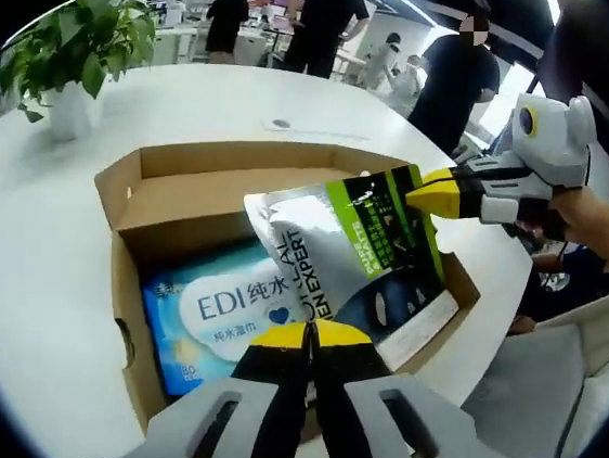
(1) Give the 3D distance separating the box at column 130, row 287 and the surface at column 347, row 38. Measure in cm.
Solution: Going straight from the box at column 130, row 287 to the surface at column 347, row 38 covers 232.7 cm.
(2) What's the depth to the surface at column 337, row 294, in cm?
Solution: The image puts the surface at column 337, row 294 at a depth of 14.1 cm.
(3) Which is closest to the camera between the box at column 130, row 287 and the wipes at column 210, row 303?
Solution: Of the box at column 130, row 287 and the wipes at column 210, row 303, the lower depth value goes to the box.
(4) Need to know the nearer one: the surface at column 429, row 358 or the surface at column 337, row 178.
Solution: Between the surface at column 429, row 358 and the surface at column 337, row 178, the one that comes first in depth is the surface at column 429, row 358.
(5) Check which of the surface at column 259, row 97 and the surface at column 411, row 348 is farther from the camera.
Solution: In this photo, of the surface at column 259, row 97 and the surface at column 411, row 348, the more distant one is the surface at column 259, row 97.
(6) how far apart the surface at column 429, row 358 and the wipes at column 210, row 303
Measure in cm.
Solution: A string stretched from the surface at column 429, row 358 to the wipes at column 210, row 303 would measure 17.1 cm.
